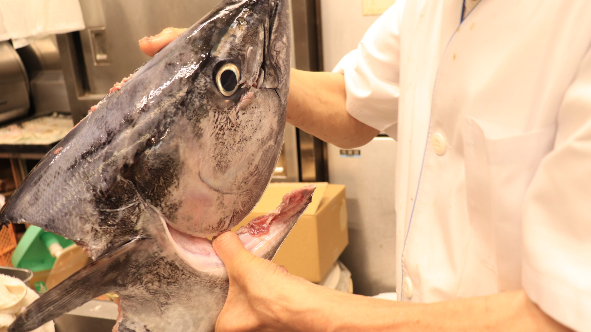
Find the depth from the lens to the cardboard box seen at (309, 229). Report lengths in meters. 1.40 meters.
